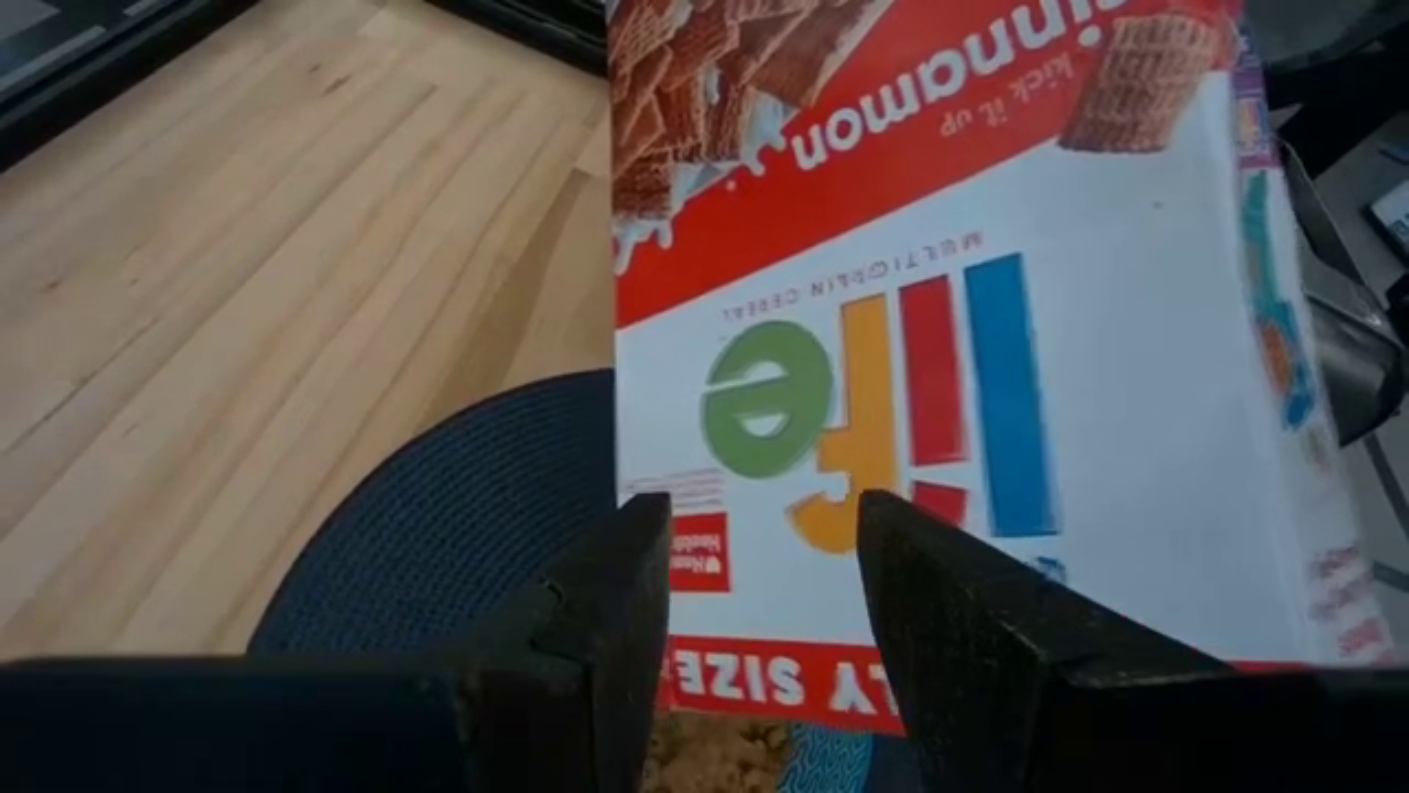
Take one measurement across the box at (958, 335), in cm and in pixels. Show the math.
Real size ≈ 19.8 cm
Opposite edges: (617, 386), (1298, 286)
Apparent size = √((1298 − 617)² + (386 − 286)²) = 688 px
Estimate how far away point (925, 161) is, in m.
0.196
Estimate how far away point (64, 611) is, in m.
0.274
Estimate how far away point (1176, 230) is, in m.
0.158
